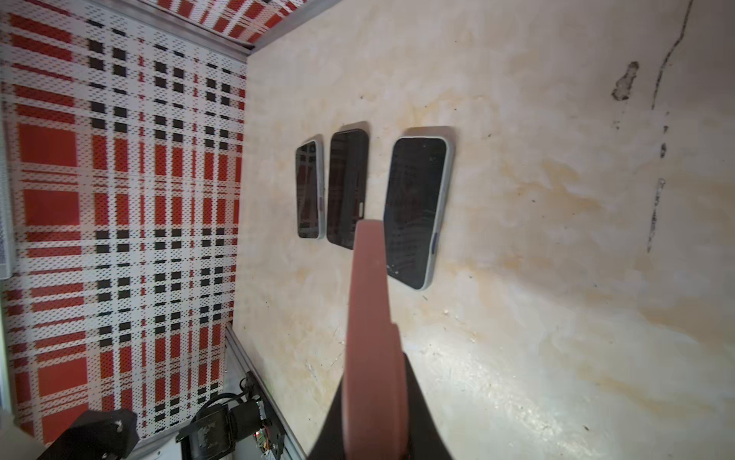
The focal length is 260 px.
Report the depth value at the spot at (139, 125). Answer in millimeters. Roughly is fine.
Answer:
587 mm
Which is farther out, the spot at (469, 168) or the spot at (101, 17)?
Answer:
the spot at (101, 17)
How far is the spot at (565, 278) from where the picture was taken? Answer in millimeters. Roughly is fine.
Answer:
188 mm
